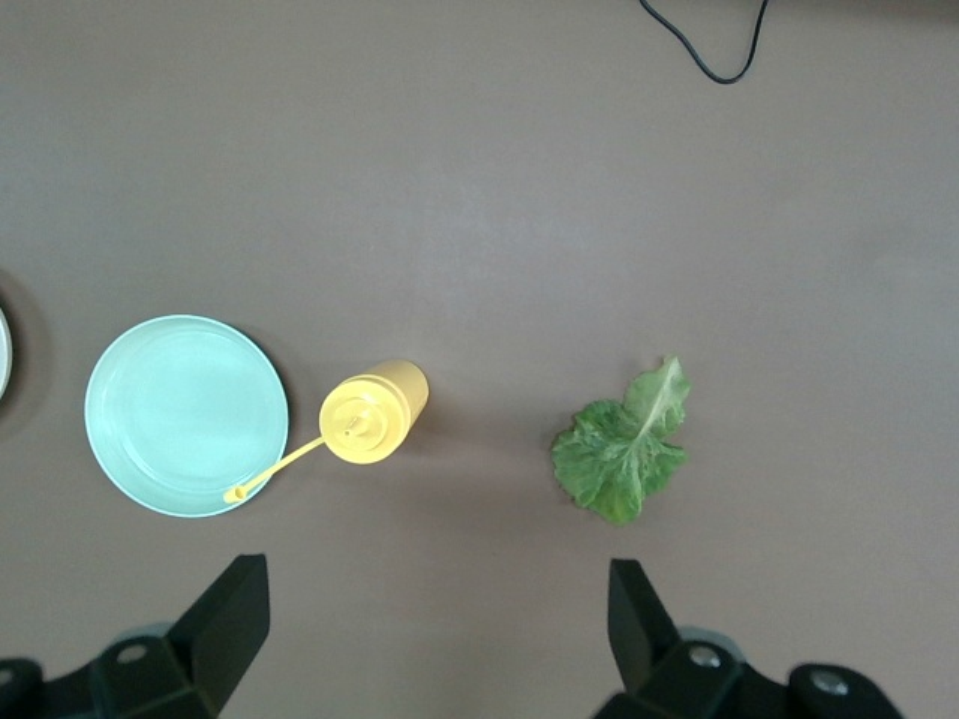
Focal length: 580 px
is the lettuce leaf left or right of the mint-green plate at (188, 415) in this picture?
right
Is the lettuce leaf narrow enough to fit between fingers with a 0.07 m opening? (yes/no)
no
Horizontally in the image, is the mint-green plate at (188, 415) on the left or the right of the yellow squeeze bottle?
left
